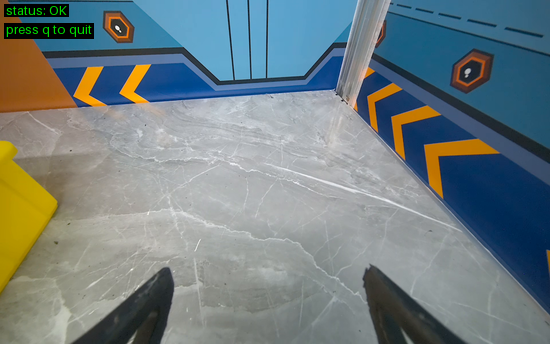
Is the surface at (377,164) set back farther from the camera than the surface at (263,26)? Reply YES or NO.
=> NO
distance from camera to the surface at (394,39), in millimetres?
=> 337mm
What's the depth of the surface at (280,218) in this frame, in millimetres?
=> 209mm
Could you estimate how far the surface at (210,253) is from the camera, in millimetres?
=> 183mm
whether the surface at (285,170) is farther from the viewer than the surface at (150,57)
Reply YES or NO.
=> NO
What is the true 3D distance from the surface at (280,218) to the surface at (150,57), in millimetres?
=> 374mm
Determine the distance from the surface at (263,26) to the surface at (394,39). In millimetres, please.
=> 236mm
